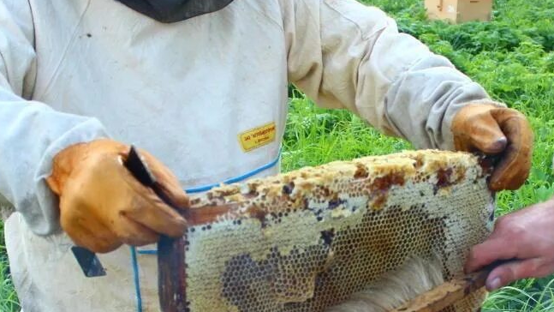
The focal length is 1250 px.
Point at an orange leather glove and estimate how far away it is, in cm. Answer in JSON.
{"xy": [114, 197], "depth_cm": 127.5}
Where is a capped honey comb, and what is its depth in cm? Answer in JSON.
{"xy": [305, 278], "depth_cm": 147.5}
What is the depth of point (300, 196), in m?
1.410
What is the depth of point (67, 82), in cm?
164.9
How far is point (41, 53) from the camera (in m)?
1.635
